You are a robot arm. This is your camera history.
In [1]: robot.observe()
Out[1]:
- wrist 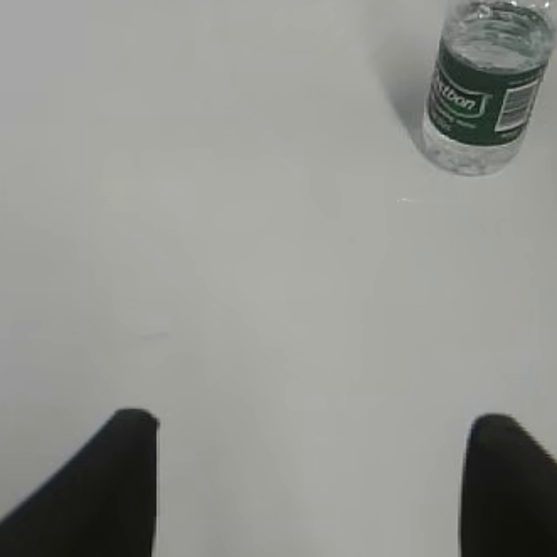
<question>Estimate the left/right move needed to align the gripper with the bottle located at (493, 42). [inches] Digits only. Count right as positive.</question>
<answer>3.4</answer>
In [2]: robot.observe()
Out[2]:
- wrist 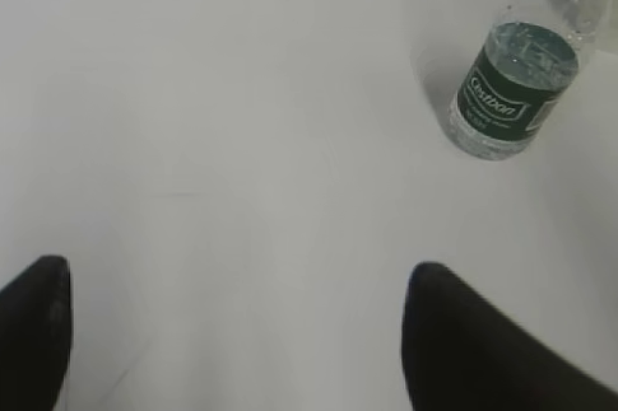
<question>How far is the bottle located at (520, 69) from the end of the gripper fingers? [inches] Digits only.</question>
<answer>12.3</answer>
